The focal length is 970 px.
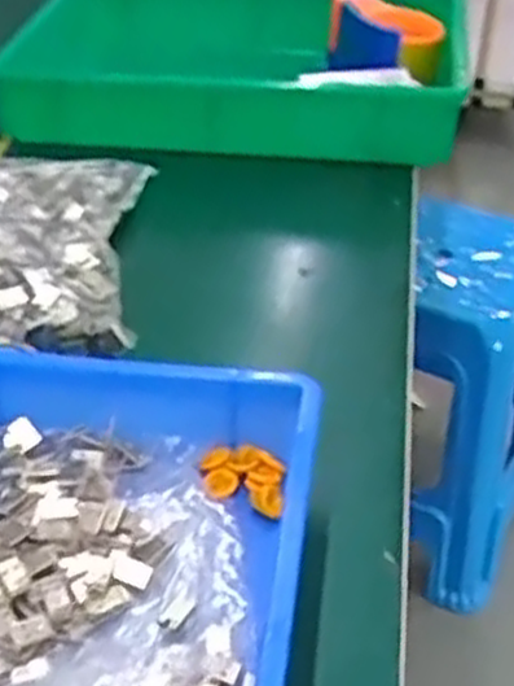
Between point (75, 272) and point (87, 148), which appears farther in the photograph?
point (87, 148)

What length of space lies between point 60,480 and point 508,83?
2.253m

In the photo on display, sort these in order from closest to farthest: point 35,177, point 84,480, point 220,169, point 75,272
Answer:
point 84,480 < point 75,272 < point 35,177 < point 220,169

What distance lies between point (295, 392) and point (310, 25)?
0.658 m

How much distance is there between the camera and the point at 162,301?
0.833 metres

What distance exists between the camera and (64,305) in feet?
2.131

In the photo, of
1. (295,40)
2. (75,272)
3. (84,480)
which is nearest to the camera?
(84,480)

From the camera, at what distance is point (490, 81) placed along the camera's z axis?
2.569 m

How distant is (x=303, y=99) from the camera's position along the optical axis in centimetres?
85.6

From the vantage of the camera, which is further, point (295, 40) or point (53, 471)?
point (295, 40)

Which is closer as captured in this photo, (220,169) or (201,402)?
(201,402)

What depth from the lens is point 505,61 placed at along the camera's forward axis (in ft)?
8.263

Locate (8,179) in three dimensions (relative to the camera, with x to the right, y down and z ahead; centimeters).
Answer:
(-19.7, -12.9, 76.6)

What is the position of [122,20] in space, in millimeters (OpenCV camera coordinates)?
(-160, -381, 1162)

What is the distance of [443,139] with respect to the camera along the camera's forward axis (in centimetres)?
87.4

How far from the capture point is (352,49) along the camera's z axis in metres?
1.046

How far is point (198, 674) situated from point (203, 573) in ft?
0.201

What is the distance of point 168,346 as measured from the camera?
0.831m

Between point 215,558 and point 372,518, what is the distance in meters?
0.100

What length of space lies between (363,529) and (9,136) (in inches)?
23.42

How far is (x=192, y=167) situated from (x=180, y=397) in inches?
14.40

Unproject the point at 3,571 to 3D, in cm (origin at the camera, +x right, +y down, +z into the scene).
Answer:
(-13.0, 11.7, 48.3)

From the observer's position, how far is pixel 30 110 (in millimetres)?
927
